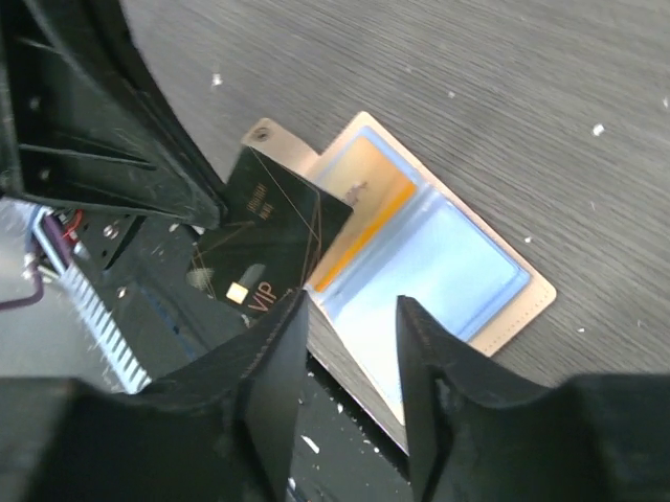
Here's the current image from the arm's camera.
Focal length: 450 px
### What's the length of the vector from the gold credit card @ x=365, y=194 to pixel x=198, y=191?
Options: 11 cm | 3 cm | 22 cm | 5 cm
11 cm

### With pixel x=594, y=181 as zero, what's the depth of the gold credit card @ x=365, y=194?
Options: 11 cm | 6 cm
6 cm

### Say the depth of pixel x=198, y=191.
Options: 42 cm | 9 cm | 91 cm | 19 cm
19 cm

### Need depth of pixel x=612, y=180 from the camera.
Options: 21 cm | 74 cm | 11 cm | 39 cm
21 cm

